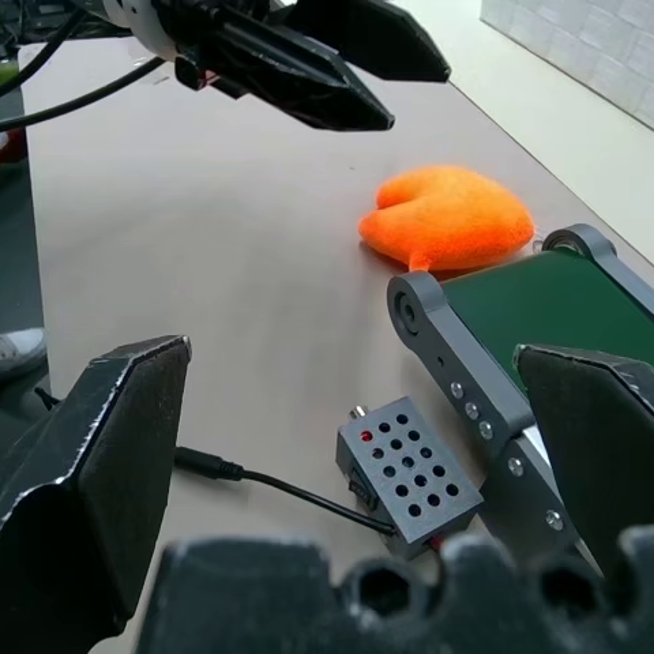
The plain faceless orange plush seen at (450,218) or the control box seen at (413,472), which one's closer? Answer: the control box
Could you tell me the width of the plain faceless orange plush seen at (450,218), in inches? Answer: around 4.0 inches
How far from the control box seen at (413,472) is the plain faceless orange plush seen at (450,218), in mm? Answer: around 162 millimeters
